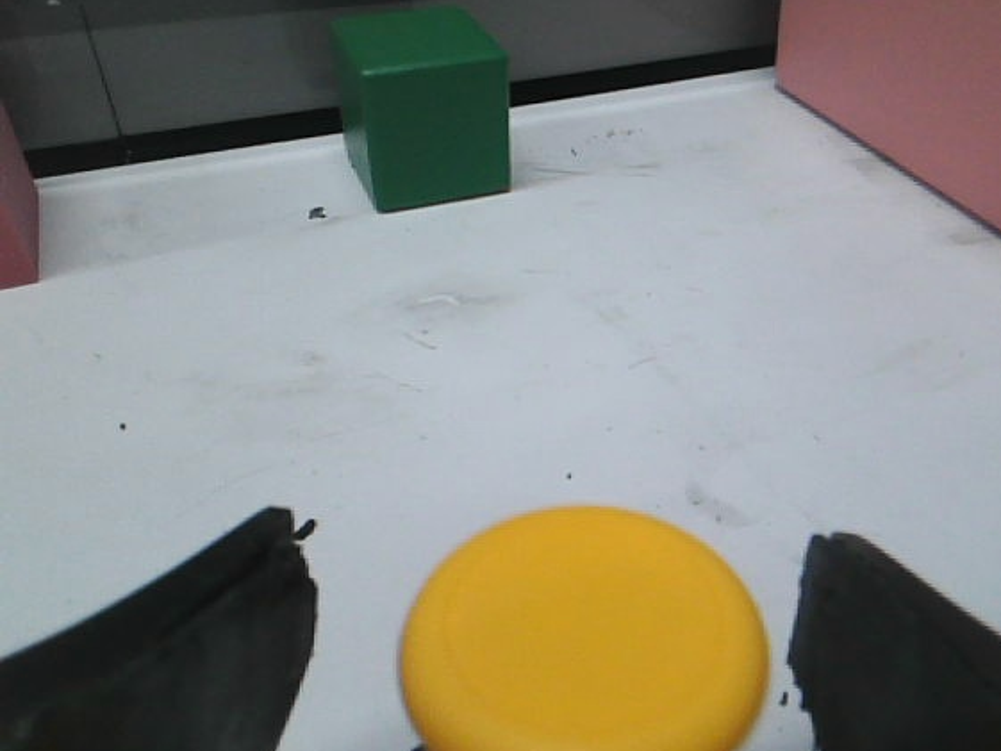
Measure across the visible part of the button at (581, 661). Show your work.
Physical span ~ 4.0 cm
Edge pixels: (400, 661), (768, 661)
Span in pixels = 768 - 400 = 368 px
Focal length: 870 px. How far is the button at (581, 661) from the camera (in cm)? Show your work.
Distance from the camera = focal length * physical span / span in pixels = 870 * 4.0 / 368 = 9.5 cm
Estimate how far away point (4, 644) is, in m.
0.170
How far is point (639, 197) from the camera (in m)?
0.318
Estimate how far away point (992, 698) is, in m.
0.078
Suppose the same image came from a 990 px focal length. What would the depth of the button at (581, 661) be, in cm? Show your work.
Distance from the camera = focal length * physical span / span in pixels = 990 * 4.0 / 368 = 10.8 cm
